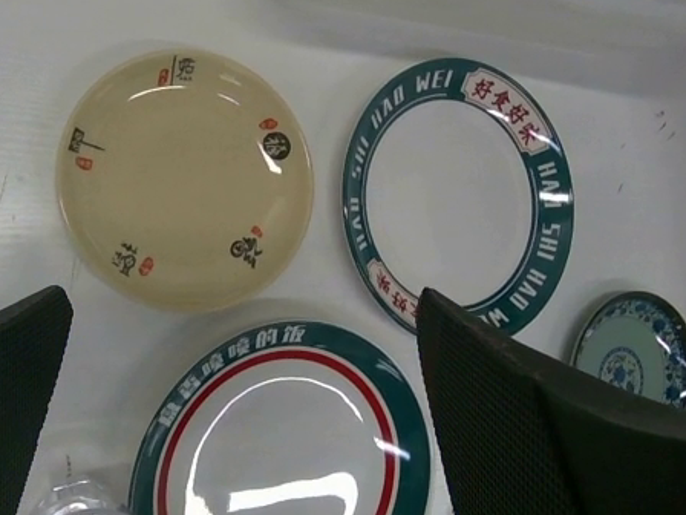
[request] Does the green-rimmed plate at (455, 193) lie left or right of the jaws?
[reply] Right.
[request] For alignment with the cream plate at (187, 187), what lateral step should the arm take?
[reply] Left by 40 mm.
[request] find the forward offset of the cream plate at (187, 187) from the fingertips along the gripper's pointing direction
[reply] Approx. 165 mm.
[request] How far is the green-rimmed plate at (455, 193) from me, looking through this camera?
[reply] Approx. 435 mm.
